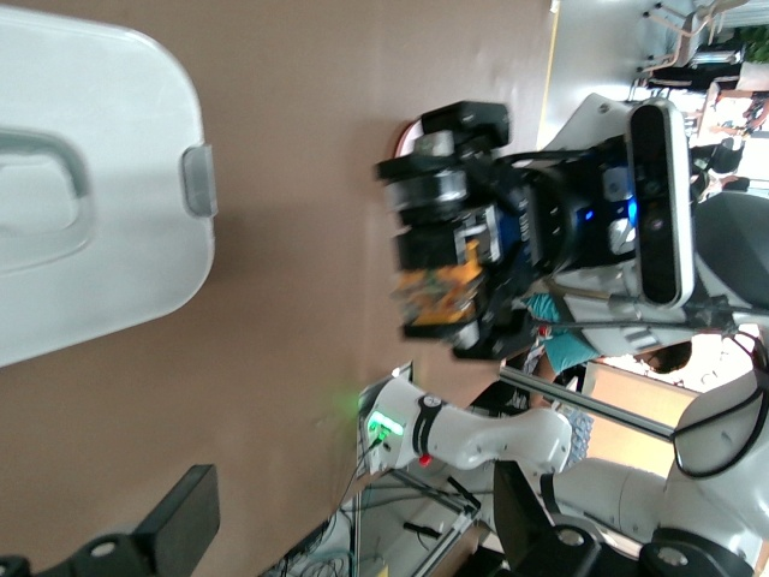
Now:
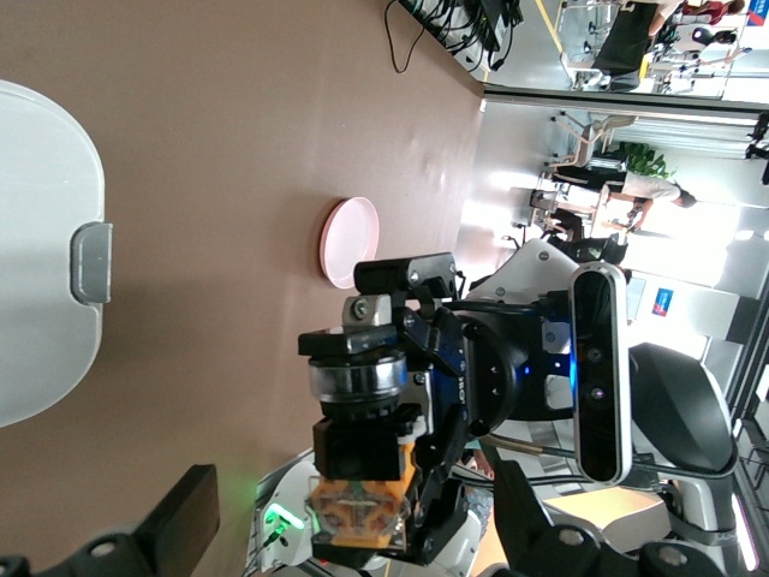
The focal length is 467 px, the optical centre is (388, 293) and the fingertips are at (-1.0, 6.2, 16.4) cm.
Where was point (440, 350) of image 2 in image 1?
[498, 185]
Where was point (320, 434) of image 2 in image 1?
[402, 238]
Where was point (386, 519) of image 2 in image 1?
[454, 299]
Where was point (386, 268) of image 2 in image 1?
[445, 113]
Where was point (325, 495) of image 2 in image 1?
[408, 287]
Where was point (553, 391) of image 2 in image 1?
[616, 237]
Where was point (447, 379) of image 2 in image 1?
[509, 218]
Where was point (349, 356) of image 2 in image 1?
[416, 171]
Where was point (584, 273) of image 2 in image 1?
[639, 109]
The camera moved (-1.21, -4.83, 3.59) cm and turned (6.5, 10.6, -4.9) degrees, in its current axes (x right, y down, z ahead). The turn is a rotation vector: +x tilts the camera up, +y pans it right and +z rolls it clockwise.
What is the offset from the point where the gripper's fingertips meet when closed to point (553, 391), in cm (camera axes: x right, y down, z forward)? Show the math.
In image 1: (616, 237)
Lens distortion: small
Without the rotation = (616, 237) rotated by (-6.5, -10.6, 4.9) degrees = (517, 307)
Parallax in y = 307 - 391 = -84 px
Pixels from centre = 307 - 293 = 14 px
Depth = (focal length × move down - pixels from centre × move ahead) / parallax = (467 × (-4.83) - 14 × 3.59) / (-84) = (-2255.61 - 50.26) / (-84) = -2305.87 / (-84) = 27.5 cm
Right of the camera = (x - centre x) × depth / focal length = (553 - 388) × 27.5 / 467 = 9.7 cm
Down from the camera = (y - centre y) × depth / focal length = (391 - 293) × 27.5 / 467 = 5.8 cm
From the fingertips = (right, down, depth) - fingertips = (9.7, 5.8, 27.5) - (-1.0, 6.2, 16.4) = (10.7, -0.4, 11.1) cm
Between the fingers? no
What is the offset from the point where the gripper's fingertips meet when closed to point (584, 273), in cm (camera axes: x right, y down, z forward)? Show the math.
In image 1: (639, 109)
Lens distortion: small
Without the rotation = (639, 109) rotated by (-6.5, -10.6, 4.9) degrees = (541, 195)
Parallax in y = 195 - 273 = -78 px
Pixels from centre = 195 - 293 = -98 px
Depth = (focal length × move down - pixels from centre × move ahead) / parallax = (467 × (-4.83) - (-98) × 3.59) / (-78) = (-2255.61 - (-351.82)) / (-78) = -1903.79 / (-78) = 24.4 cm
Right of the camera = (x - centre x) × depth / focal length = (584 - 388) × 24.4 / 467 = 10.2 cm
Down from the camera = (y - centre y) × depth / focal length = (273 - 293) × 24.4 / 467 = -1.0 cm
From the fingertips = (right, down, depth) - fingertips = (10.2, -1.0, 24.4) - (-1.0, 6.2, 16.4) = (11.2, -7.2, 8.0) cm
Between the fingers? no
